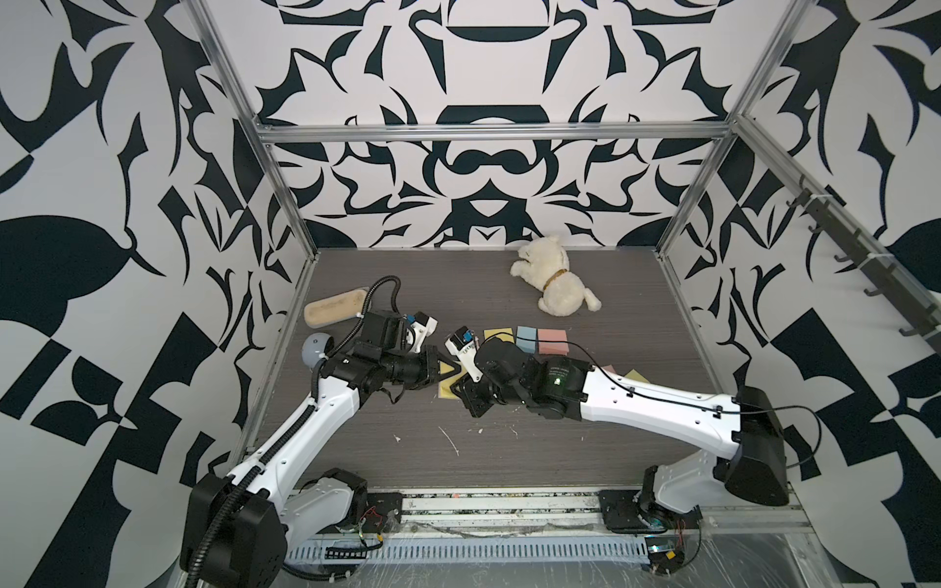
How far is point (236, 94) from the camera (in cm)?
85.1
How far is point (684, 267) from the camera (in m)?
1.156
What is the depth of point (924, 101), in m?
0.559
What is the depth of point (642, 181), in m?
1.070
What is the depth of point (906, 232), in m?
0.576
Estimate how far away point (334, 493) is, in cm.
60.2
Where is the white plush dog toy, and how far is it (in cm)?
(544, 263), 105.4 cm
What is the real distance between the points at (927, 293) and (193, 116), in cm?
129.8
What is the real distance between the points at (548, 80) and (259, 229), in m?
0.819
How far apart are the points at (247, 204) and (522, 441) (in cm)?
88.2
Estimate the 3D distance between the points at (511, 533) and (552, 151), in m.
0.905
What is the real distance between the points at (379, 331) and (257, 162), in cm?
67.0
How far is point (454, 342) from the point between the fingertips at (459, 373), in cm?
13.7
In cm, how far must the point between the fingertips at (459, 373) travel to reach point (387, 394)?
16.7
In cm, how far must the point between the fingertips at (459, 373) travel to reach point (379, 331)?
21.5
